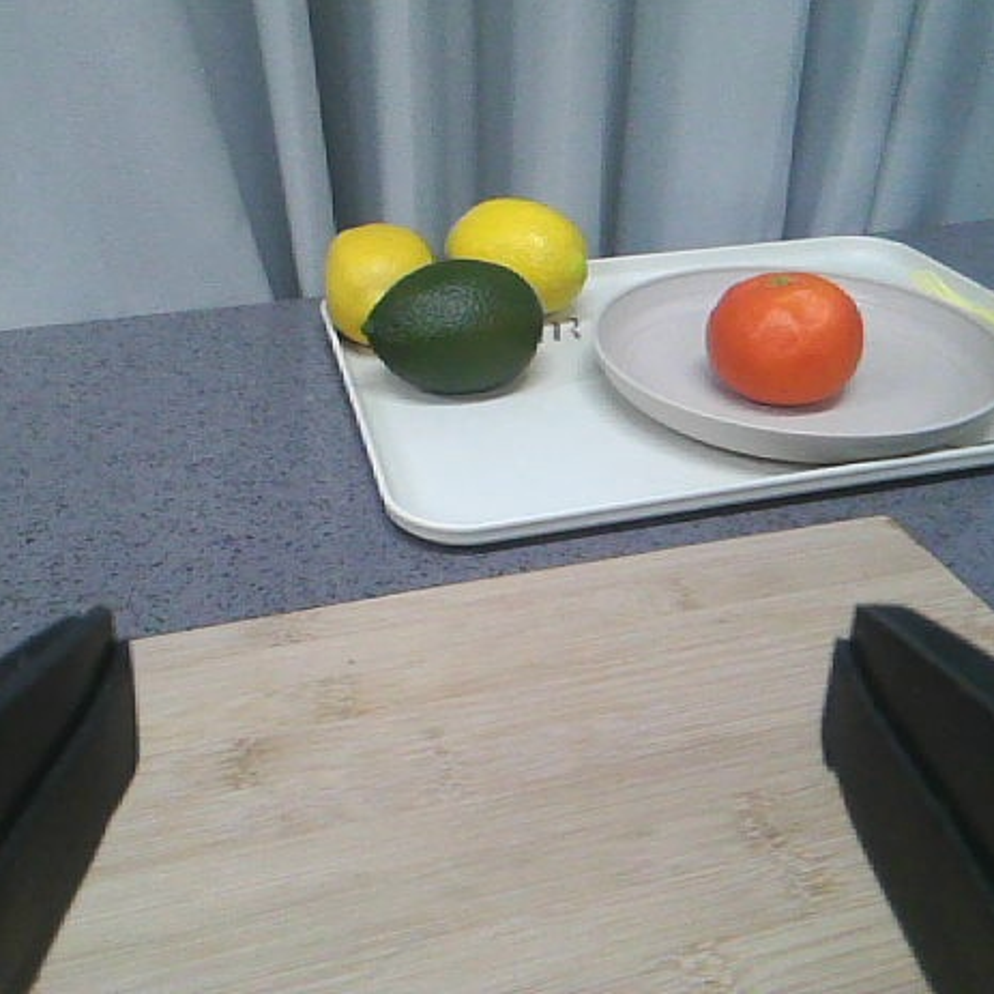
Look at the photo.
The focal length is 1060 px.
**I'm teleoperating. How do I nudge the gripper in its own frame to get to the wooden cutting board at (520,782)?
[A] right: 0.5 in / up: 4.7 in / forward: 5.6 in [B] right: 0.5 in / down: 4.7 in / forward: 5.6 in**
B

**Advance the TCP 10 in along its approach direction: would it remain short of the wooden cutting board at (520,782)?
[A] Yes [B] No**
B

